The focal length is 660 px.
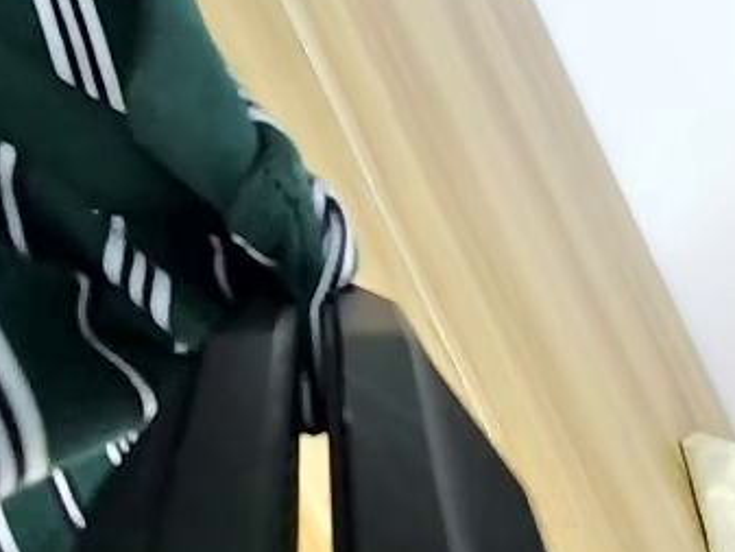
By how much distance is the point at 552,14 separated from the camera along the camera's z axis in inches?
24.51

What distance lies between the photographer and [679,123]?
61.6 cm

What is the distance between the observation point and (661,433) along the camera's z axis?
596 millimetres

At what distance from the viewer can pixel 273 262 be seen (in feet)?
0.290

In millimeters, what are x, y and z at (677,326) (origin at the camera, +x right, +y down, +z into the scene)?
(292, 47, 703)

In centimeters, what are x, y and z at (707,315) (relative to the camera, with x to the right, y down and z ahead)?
(30.1, 3.4, 66.3)

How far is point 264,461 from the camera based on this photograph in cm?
6.3

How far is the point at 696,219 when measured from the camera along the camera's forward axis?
63.7 cm

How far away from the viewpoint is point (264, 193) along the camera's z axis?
0.090 meters

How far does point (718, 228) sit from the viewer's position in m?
0.635

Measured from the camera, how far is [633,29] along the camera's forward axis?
60.3 centimetres

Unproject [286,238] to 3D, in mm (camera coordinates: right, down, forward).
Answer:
(-11, -5, 89)
